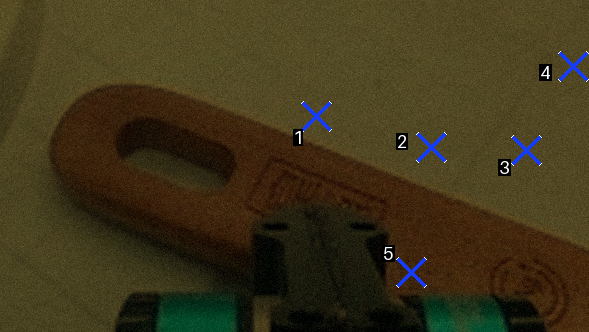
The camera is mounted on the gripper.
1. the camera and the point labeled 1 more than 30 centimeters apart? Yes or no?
no
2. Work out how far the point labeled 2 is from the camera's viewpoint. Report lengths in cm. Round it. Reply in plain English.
Close to 14 centimeters.
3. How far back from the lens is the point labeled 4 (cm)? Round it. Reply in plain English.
The depth is 16 centimeters.
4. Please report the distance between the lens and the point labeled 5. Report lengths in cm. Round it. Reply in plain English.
The camera is 10 centimeters from the point labeled 5.
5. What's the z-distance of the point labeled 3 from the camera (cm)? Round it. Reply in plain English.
It's 14 centimeters away.
